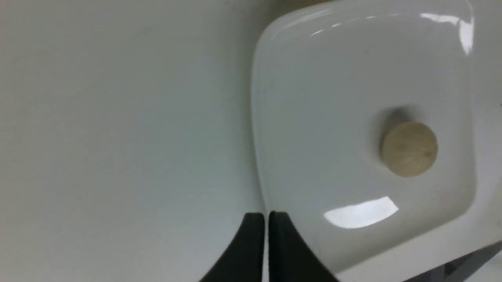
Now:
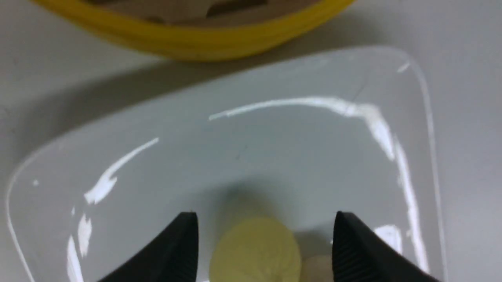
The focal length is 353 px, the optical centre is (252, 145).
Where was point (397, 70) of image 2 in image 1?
[456, 10]
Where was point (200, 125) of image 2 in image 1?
[349, 26]
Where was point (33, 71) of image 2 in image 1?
out of view
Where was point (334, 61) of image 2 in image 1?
out of view
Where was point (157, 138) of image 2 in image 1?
[324, 31]
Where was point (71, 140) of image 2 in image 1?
[277, 23]
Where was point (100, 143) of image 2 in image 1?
[293, 28]
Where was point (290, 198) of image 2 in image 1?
[391, 86]
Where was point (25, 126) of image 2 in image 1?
[247, 11]
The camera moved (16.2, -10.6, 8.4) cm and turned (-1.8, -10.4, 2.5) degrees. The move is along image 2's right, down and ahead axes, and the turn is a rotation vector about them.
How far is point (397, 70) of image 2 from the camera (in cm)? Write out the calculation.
Same point in image 1: (456, 10)
Lens distortion: small
With the camera's turn undone = (456, 10) rotated by (1.8, 10.4, -2.5) degrees = (549, -34)
Shift in x = 549 - 397 = 152 px
Pixels from centre = 549 - 252 = 297 px
Depth = (focal length · move right - pixels from centre · move ahead) / shift = (353 · 16.2 - 297 · 8.4) / 152 = (5718.6 - 2494.8) / 152 = 3223.8 / 152 = 21.2 cm
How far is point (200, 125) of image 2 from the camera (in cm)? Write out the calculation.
Same point in image 1: (349, 26)
Lens distortion: small
With the camera's turn undone = (349, 26) rotated by (1.8, 10.4, -2.5) degrees = (418, -1)
Shift in x = 418 - 200 = 218 px
Pixels from centre = 418 - 252 = 166 px
Depth = (focal length · move right - pixels from centre · move ahead) / shift = (353 · 16.2 - 166 · 8.4) / 218 = (5718.6 - 1394.4) / 218 = 4324.2 / 218 = 19.8 cm
